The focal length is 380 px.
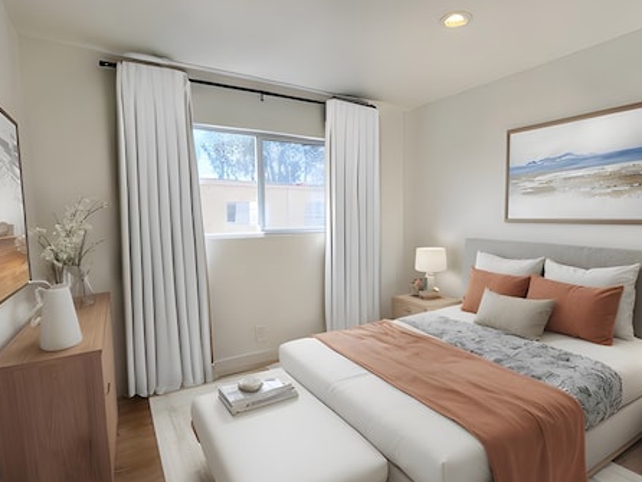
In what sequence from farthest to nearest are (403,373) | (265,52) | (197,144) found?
(197,144) > (265,52) > (403,373)

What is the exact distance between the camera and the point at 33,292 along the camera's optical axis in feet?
7.96

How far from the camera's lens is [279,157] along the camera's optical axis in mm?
3625

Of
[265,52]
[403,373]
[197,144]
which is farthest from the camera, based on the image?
[197,144]

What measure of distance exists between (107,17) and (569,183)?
3250 millimetres

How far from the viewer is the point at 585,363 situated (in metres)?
1.88

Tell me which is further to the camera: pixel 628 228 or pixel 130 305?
pixel 130 305

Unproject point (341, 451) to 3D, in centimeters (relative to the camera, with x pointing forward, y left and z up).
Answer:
(152, -9, -87)

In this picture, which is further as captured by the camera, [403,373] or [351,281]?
[351,281]

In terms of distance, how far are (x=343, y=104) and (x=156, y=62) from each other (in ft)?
5.18

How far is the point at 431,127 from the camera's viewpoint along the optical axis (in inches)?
155

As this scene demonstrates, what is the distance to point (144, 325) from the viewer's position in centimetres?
295

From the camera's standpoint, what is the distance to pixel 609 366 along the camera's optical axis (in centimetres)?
187

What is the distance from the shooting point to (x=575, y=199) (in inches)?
104

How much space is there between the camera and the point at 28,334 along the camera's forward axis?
1.94 meters

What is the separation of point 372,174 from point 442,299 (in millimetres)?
1450

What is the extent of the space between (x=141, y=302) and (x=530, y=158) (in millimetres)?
3219

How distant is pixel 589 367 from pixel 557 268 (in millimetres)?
924

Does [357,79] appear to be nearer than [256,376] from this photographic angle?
No

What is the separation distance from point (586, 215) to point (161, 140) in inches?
125

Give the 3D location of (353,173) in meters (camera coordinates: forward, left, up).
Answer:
(3.74, -0.34, 0.66)

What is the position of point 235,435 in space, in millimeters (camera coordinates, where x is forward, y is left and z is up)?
(1685, 367, -860)

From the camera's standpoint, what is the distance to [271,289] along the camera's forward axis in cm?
357
